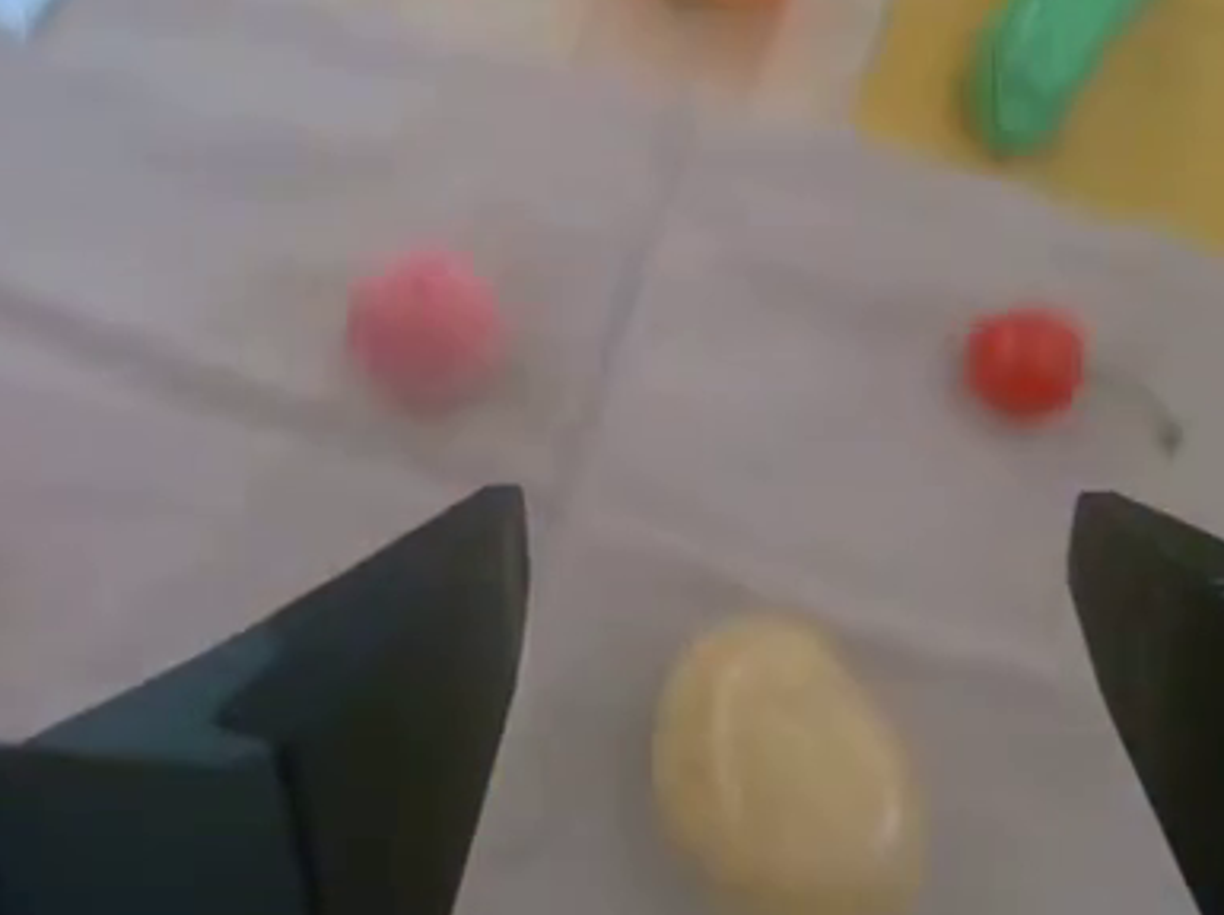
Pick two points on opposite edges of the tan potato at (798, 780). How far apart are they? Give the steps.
Real size ~ 3.9 cm
Edges: (691, 860), (882, 718)
Size in the image = sqrt((882 - 691)**2 + (860 - 718)**2) = 238 px
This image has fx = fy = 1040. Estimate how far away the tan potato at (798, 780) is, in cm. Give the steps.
Distance = focal length * real size / size in the image = 1040 * 3.9 / 238 = 17.0 cm
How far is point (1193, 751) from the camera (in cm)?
8.5
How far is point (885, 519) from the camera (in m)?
0.223
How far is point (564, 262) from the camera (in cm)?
23.8
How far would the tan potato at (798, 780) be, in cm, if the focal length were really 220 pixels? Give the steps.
Distance = focal length * real size / size in the image = 220 * 3.9 / 238 = 3.6 cm
